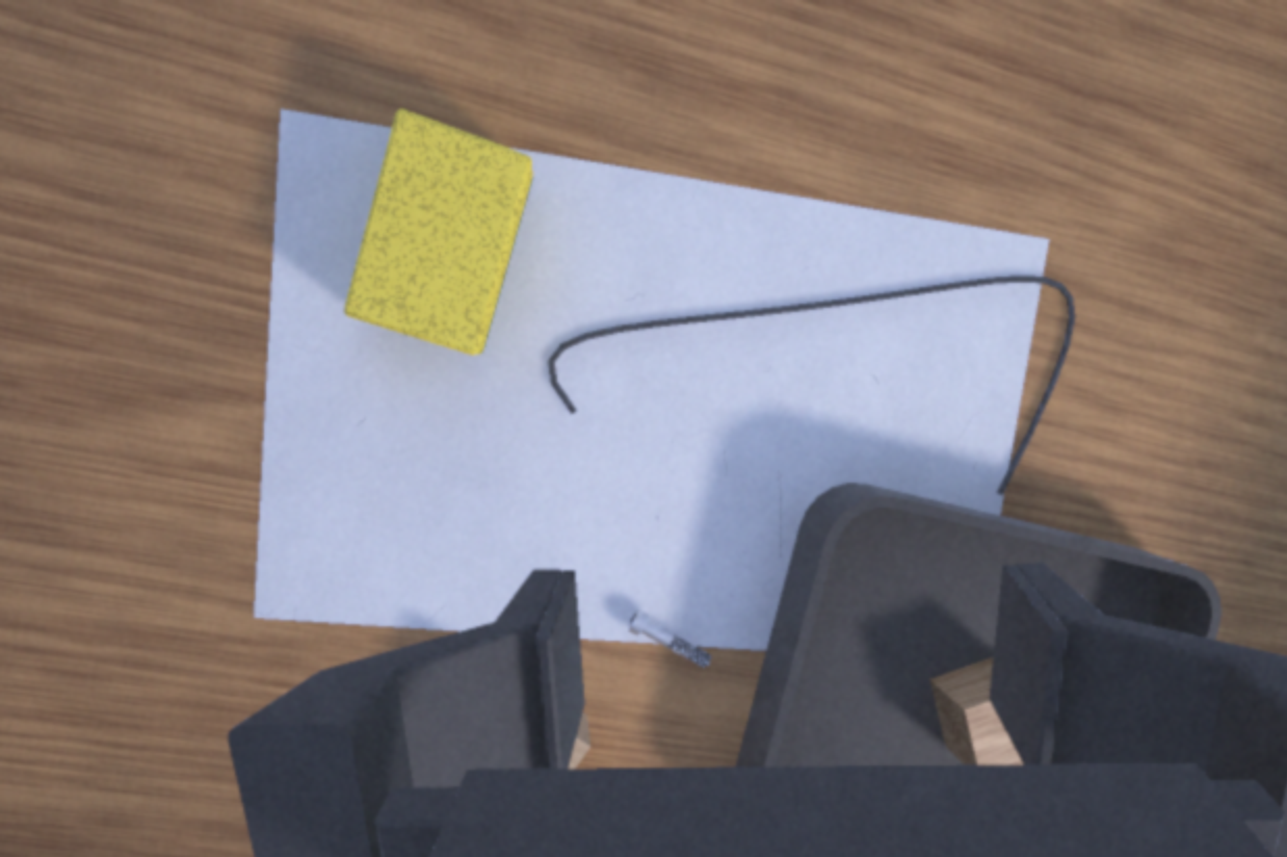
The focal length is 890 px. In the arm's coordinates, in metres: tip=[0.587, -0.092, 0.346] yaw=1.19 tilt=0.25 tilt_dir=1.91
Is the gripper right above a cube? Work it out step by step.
Cube: pixel (972, 718)
Spot straight below the gripper: (622, 437)
Error right in the picture ≈ 0.166 m
Error up in the picture ≈ -0.139 m
Picture right, in the arm's axes = (cos(yaw), sin(yaw)) = (cos(1.19), sin(1.19)) = (0.372, 0.928)
Picture up, in the arm's axes = (-sin(yaw), cos(yaw)) = (-0.928, 0.372)
Move = error right × picture right + error up × picture up = 0.166 × (0.372, 0.928) + (-0.139) × (-0.928, 0.372) = (0.191, 0.102) m
New position = tip + move = (0.587, -0.092) + (0.191, 0.102) = (0.778, 0.010) m
Length of the move = √(0.191² + 0.102²) = 0.217 m
Lined up (within 0.02 m)? 0.217 ≥ 0.02, so no
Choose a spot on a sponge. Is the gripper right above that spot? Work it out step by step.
Sponge: pixel (439, 234)
Spot straight below the gripper: (622, 437)
Error right in the picture ≈ -0.075 m
Error up in the picture ≈ 0.091 m
Picture right, in the arm's axes = (cos(yaw), sin(yaw)) = (cos(1.19), sin(1.19)) = (0.372, 0.928)
Picture up, in the arm's axes = (-sin(yaw), cos(yaw)) = (-0.928, 0.372)
Move = error right × picture right + error up × picture up = -0.075 × (0.372, 0.928) + 0.091 × (-0.928, 0.372) = (-0.112, -0.036) m
New position = tip + move = (0.587, -0.092) + (-0.112, -0.036) = (0.475, -0.128) m
Length of the move = √((-0.112)² + (-0.036)²) = 0.118 m
Lined up (within 0.02 m)? 0.118 ≥ 0.02, so no
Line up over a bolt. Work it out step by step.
Bolt: pixel (666, 639)
Spot straight below the gripper: (622, 437)
Error right in the picture ≈ 0.019 m
Error up in the picture ≈ -0.100 m
Picture right, in the arm's axes = (cos(yaw), sin(yaw)) = (cos(1.19), sin(1.19)) = (0.372, 0.928)
Picture up, in the arm's axes = (-sin(yaw), cos(yaw)) = (-0.928, 0.372)
Move = error right × picture right + error up × picture up = 0.019 × (0.372, 0.928) + (-0.100) × (-0.928, 0.372) = (0.100, -0.020) m
New position = tip + move = (0.587, -0.092) + (0.100, -0.020) = (0.687, -0.112) m
Length of the move = √(0.100² + (-0.020)²) = 0.102 m
Lined up before moving (within 0.02 m)? 0.102 ≥ 0.02, so no
